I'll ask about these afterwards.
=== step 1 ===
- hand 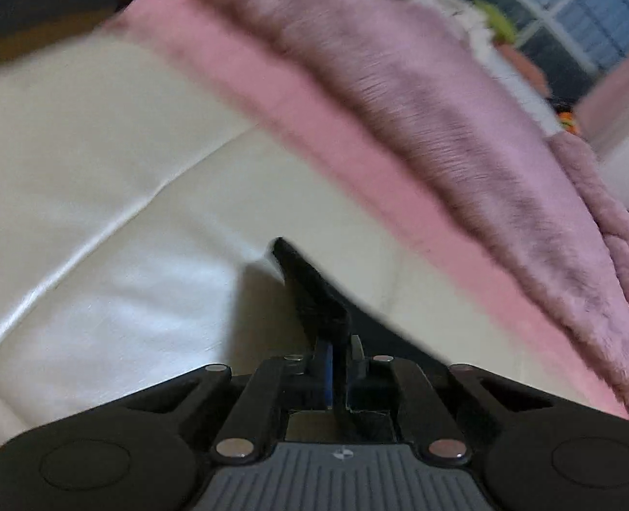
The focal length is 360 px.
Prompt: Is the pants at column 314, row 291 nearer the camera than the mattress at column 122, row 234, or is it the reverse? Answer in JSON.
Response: {"estimate": "pants"}

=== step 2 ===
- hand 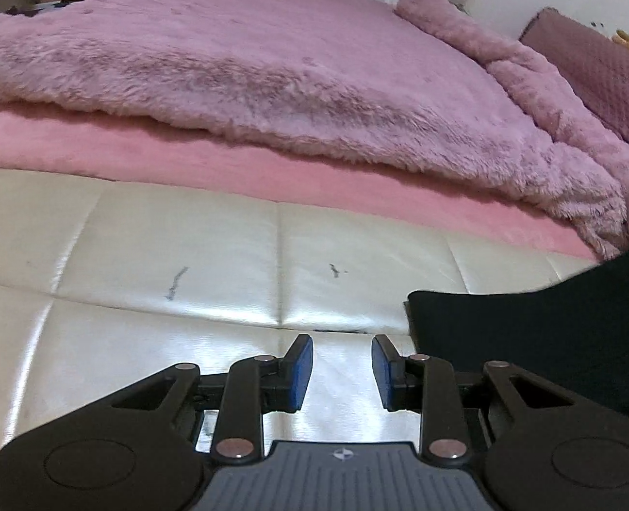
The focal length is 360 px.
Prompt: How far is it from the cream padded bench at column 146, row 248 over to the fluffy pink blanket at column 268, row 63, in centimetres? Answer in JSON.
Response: {"estimate_cm": 25.1}

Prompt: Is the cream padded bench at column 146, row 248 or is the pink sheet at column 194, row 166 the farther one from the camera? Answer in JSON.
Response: {"estimate": "pink sheet"}

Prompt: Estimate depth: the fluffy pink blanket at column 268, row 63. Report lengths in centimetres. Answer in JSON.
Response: {"estimate_cm": 37.9}

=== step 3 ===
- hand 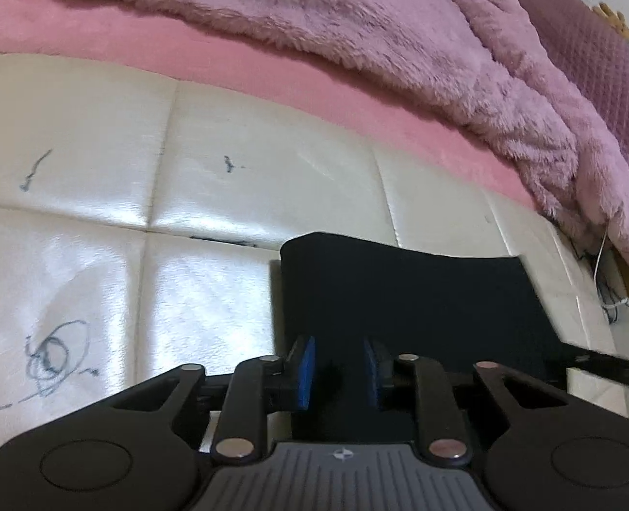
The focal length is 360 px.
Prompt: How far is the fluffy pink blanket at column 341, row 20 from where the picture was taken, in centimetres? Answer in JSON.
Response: {"estimate_cm": 32.5}

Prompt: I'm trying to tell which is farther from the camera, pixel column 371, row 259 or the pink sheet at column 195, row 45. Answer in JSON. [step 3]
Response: {"estimate": "pink sheet at column 195, row 45"}

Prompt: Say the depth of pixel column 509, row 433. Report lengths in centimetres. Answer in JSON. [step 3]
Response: {"estimate_cm": 5.8}

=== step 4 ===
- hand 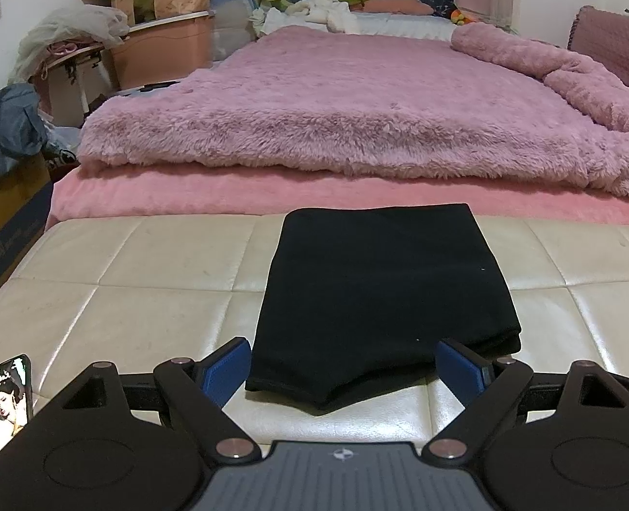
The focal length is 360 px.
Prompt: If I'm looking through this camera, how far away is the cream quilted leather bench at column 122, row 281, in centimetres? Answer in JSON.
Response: {"estimate_cm": 41.3}

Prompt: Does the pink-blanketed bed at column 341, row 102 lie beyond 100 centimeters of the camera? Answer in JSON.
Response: {"estimate": false}

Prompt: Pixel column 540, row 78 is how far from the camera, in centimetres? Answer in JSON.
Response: {"estimate_cm": 114.9}

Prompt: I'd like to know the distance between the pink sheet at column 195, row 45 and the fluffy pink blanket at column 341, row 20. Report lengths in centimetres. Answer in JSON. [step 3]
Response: {"estimate_cm": 15.3}

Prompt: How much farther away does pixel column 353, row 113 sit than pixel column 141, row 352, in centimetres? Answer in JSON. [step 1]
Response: {"estimate_cm": 21.9}

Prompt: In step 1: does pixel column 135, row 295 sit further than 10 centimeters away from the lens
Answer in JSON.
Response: {"estimate": true}

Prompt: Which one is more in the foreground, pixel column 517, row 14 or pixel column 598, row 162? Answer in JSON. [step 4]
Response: {"estimate": "pixel column 598, row 162"}

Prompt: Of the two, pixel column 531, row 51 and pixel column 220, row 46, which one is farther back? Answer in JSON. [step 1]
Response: {"estimate": "pixel column 531, row 51"}

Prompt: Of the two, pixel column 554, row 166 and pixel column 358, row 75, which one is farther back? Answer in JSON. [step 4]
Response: {"estimate": "pixel column 358, row 75"}

